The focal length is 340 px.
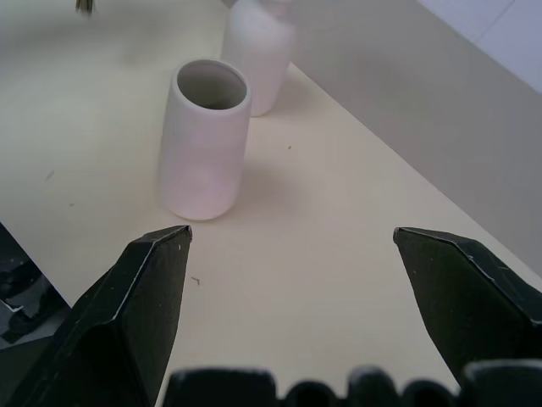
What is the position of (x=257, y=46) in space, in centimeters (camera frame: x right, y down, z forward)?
(-1.1, -16.1, 34.3)

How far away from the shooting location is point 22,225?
287 mm

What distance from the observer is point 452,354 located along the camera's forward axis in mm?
76

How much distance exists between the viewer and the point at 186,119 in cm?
23.4

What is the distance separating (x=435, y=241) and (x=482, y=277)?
17 millimetres

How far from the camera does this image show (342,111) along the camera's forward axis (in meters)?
0.478

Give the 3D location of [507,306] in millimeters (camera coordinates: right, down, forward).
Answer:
(44, 19, 61)

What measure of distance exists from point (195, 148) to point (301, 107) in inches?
9.79

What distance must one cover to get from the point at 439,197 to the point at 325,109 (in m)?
0.196

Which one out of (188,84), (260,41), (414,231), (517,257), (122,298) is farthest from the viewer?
(517,257)

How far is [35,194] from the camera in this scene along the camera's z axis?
303mm

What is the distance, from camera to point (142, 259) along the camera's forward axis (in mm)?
71

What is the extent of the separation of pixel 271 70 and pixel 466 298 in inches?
13.60

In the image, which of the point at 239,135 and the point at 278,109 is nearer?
the point at 239,135

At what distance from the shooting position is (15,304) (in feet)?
2.334

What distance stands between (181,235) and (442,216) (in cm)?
42.2

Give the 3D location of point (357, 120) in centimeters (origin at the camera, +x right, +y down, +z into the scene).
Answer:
(12.9, -11.7, 47.8)

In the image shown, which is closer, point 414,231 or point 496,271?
point 496,271

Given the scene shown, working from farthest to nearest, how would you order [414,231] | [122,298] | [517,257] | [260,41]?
[517,257] → [260,41] → [414,231] → [122,298]

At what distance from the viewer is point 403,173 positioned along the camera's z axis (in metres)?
0.453

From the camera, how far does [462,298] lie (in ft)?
0.239

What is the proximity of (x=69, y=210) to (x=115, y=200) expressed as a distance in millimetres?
40

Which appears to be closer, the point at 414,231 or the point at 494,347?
the point at 494,347
